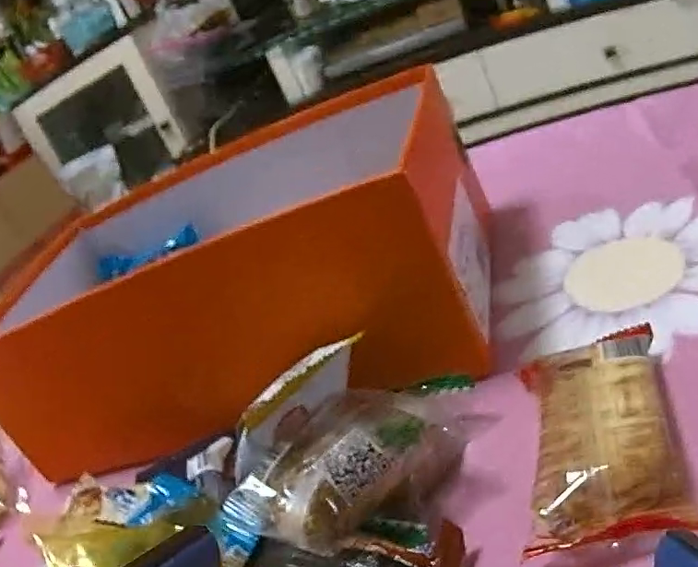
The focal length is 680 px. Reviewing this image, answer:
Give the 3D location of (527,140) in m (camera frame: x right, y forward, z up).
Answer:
(0.134, 0.508, 0.112)

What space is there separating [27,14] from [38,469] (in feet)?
6.763

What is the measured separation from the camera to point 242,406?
323 mm

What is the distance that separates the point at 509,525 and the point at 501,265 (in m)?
0.178

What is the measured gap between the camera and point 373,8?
1558 millimetres

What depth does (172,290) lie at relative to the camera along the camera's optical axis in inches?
11.47

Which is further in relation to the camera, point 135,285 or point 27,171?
point 27,171

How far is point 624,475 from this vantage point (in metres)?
0.187

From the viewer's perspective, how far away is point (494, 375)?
0.292 meters

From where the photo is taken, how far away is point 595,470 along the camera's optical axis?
192 mm

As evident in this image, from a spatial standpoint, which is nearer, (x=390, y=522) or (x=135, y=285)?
(x=390, y=522)

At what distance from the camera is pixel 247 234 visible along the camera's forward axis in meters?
0.273

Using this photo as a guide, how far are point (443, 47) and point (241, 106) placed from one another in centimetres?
57.9

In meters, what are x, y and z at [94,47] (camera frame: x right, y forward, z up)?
(-0.722, 1.757, 0.669)

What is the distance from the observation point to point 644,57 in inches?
55.47

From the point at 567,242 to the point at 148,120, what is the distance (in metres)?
1.698

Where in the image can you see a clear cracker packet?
(603, 449)

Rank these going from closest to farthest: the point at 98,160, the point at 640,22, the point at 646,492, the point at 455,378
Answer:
the point at 646,492 < the point at 455,378 < the point at 640,22 < the point at 98,160
